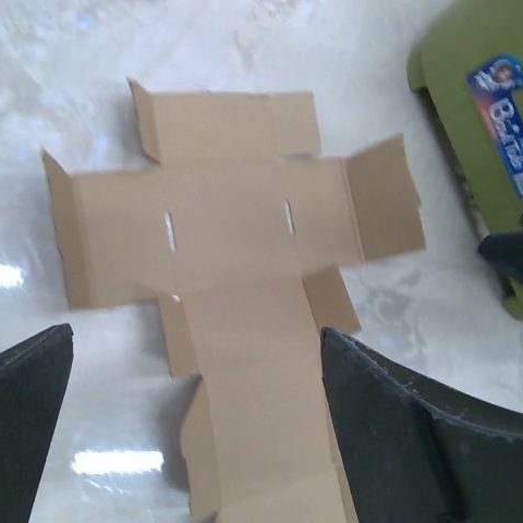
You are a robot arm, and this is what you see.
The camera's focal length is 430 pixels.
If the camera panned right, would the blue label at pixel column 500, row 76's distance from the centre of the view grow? No
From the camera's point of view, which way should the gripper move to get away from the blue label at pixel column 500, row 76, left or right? Left
